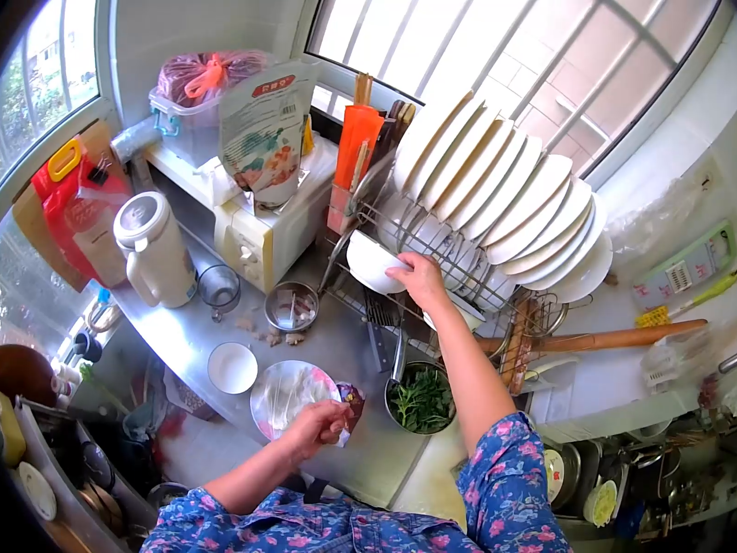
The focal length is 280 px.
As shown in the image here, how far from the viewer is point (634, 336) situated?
1.340 ft

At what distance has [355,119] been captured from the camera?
13.82 inches

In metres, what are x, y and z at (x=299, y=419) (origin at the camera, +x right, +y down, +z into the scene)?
(-0.107, 0.217, 0.382)

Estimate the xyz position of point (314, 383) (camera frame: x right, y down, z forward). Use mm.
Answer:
(-125, 240, 598)

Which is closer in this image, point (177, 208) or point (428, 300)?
point (428, 300)

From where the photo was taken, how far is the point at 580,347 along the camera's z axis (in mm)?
485

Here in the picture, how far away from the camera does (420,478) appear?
0.555 meters

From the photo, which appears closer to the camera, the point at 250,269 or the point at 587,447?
the point at 250,269

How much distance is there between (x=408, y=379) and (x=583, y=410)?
0.509 meters

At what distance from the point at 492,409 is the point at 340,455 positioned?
0.487 metres

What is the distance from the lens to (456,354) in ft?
1.178

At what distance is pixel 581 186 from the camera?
0.996ft

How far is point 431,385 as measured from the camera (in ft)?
1.938

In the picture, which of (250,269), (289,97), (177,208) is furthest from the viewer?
(177,208)

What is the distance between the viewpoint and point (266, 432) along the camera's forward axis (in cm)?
51.1

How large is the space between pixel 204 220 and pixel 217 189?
33.3 cm

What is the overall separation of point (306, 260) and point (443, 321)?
472mm

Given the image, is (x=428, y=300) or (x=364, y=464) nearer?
(x=428, y=300)

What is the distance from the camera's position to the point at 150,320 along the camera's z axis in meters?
0.617

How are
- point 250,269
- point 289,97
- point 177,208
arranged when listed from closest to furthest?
point 289,97, point 250,269, point 177,208

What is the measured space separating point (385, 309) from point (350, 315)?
12.5cm

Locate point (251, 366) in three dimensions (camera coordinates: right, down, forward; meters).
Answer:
(-0.257, 0.195, 0.559)

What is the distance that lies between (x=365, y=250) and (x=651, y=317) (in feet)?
2.124
